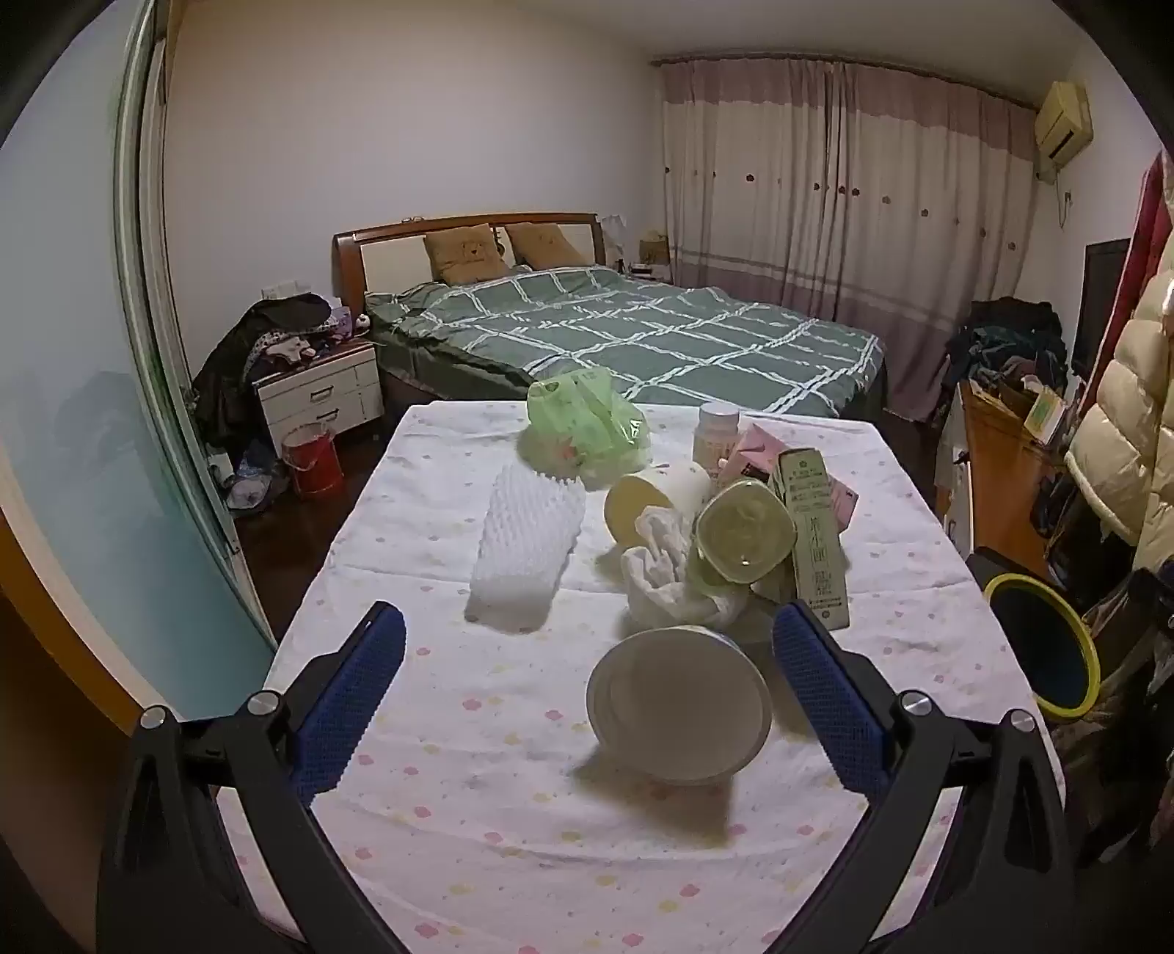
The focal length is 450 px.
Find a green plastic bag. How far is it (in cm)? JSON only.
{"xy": [584, 430], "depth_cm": 45.8}
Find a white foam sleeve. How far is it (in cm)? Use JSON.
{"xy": [525, 555], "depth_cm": 33.5}
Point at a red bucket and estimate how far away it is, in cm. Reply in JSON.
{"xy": [312, 459], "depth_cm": 160.7}
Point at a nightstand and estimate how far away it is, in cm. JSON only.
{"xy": [320, 397], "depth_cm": 172.6}
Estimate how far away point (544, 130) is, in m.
2.344
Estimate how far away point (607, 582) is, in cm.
34.2
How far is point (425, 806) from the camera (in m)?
0.188
